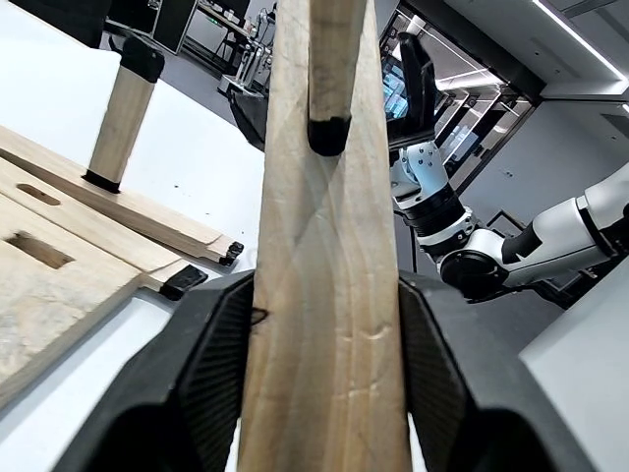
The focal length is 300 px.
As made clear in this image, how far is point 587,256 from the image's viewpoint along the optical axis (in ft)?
0.931

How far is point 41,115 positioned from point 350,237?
0.424 m

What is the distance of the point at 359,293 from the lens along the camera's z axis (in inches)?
3.19

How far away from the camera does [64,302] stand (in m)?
0.166

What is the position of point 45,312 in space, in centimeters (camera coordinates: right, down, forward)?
(-14.5, 2.9, 15.7)

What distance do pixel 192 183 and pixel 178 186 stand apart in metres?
0.024

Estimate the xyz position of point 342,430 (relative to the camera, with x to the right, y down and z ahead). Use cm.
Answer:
(0.5, 4.1, 7.1)

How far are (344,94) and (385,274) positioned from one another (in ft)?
0.164

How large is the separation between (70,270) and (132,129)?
0.124 meters

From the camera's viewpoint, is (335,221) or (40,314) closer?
(335,221)

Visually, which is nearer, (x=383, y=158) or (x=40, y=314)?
(x=383, y=158)

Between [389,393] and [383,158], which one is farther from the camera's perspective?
[383,158]

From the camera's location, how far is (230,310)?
7.2 cm

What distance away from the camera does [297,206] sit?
0.088 m

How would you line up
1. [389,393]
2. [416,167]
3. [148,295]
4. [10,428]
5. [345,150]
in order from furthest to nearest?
[416,167]
[148,295]
[10,428]
[345,150]
[389,393]

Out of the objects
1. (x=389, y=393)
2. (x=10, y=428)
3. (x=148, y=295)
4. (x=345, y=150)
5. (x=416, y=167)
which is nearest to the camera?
(x=389, y=393)

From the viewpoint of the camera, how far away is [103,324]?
0.625 feet

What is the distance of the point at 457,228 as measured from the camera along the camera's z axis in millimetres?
333

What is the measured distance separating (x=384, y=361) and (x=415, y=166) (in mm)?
270

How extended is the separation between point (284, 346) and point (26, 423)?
152mm

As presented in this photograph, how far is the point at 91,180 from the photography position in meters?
0.252

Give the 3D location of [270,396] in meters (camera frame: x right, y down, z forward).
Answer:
(-0.012, 0.034, 0.072)

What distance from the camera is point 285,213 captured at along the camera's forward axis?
0.286 ft
